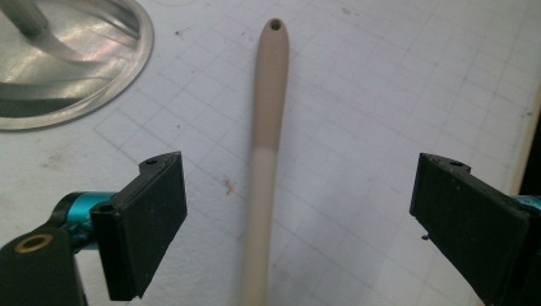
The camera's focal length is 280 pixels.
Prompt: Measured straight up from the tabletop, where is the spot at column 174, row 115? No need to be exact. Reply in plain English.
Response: The spot at column 174, row 115 is 0.00 m above the tabletop.

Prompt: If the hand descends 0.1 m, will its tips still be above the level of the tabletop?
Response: No.

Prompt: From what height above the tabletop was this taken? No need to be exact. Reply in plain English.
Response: The camera is 0.16 m above the tabletop.

